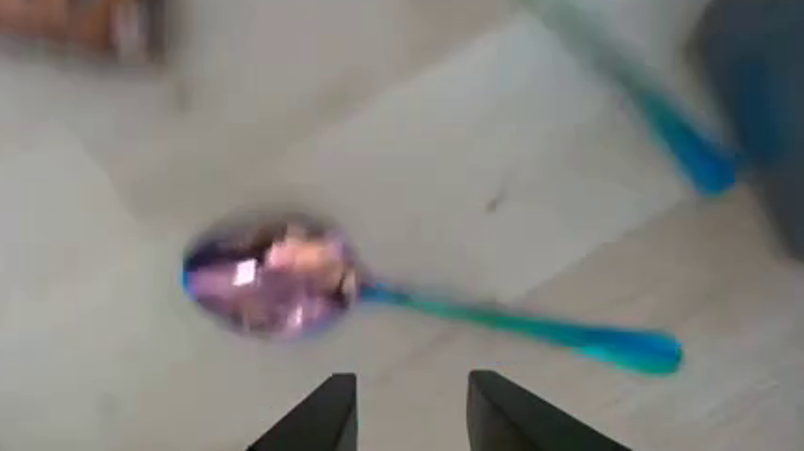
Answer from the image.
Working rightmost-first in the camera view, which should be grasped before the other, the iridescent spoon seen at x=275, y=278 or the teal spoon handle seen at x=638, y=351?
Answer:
The teal spoon handle
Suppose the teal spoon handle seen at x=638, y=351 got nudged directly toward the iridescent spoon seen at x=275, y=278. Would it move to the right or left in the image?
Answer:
Left
